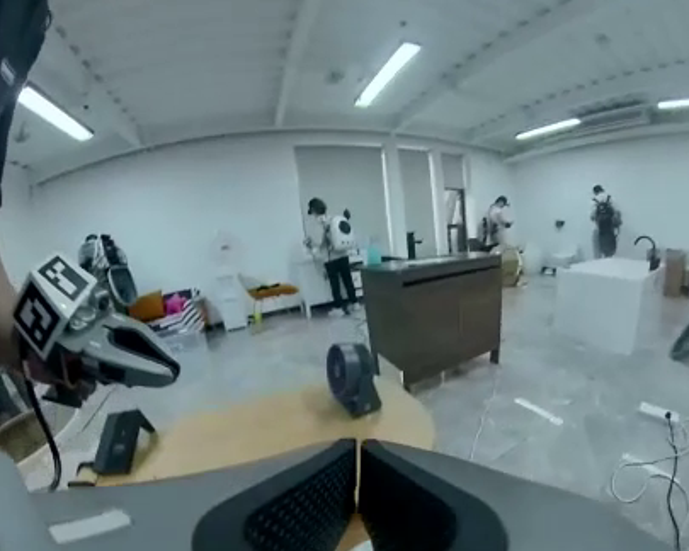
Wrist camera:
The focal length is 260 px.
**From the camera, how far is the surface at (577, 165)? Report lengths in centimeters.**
Roughly 342.8 cm

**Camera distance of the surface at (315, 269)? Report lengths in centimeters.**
Roughly 344.0 cm

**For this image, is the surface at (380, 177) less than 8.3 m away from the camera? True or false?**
True

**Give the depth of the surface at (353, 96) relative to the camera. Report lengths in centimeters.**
Roughly 312.7 cm

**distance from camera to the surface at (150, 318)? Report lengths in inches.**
Roughly 112.5 in

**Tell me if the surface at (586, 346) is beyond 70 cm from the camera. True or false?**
True

